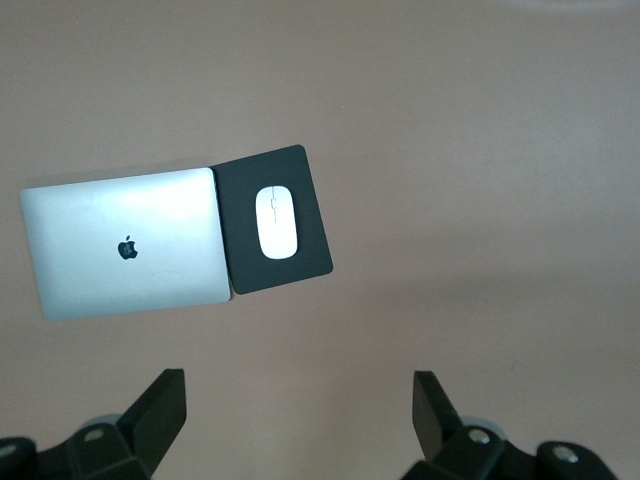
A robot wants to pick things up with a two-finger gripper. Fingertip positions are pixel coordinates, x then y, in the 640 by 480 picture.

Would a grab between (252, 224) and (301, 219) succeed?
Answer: Yes

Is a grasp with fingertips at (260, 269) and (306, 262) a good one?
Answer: No

